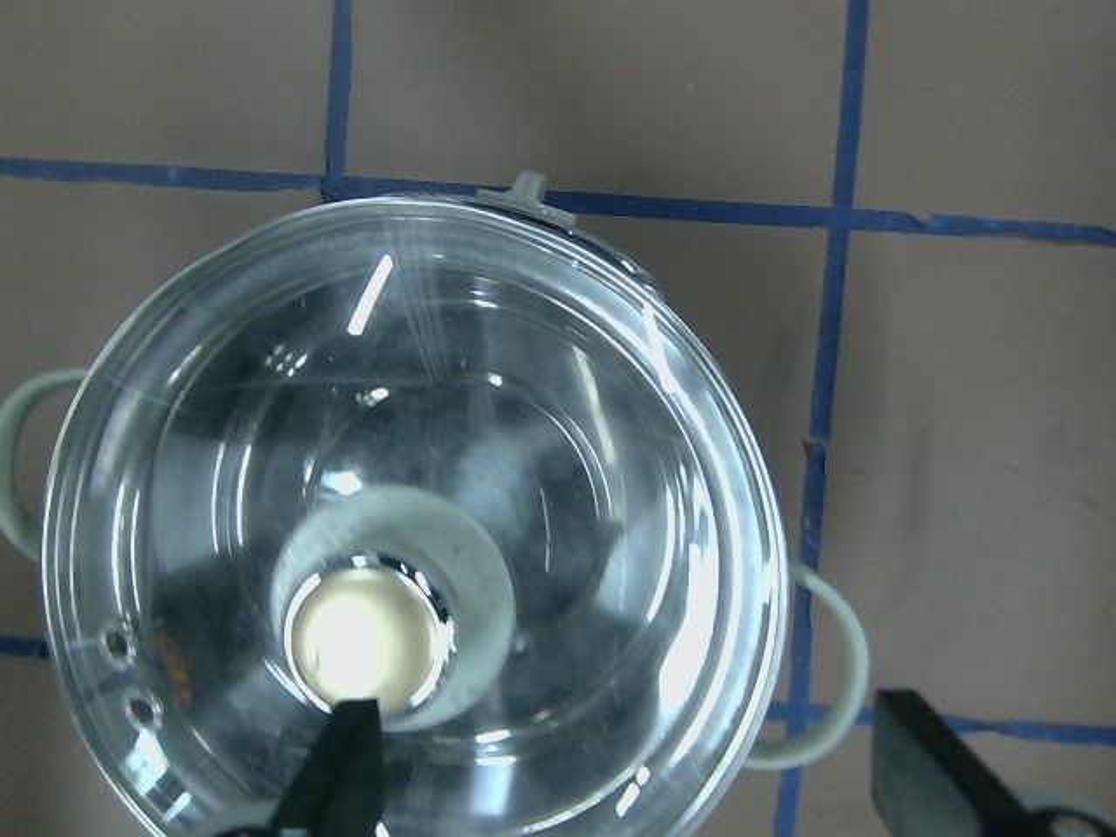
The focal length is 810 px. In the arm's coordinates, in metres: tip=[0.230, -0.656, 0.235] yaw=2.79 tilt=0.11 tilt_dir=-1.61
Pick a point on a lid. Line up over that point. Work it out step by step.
Lid: at (408, 452)
Where the gripper would land: (606, 548)
Offset right in the picture ≈ -0.085 m
Offset up in the picture ≈ 0.044 m
Picture right, in the arm's axes = (cos(yaw), sin(yaw)) = (cos(2.79), sin(2.79)) = (-0.939, 0.344)
Picture up, in the arm's axes = (-sin(yaw), cos(yaw)) = (-0.344, -0.939)
Move = offset right × picture right + offset up × picture up = -0.085 × (-0.939, 0.344) + 0.044 × (-0.344, -0.939) = (0.065, -0.071) m
New position = tip + move = (0.230, -0.656) + (0.065, -0.071) = (0.295, -0.727) m
Distance to move = √(0.065² + (-0.071)²) = 0.096 m
Lined up to begin with (within 0.02 m)? 0.096 ≥ 0.02, so no
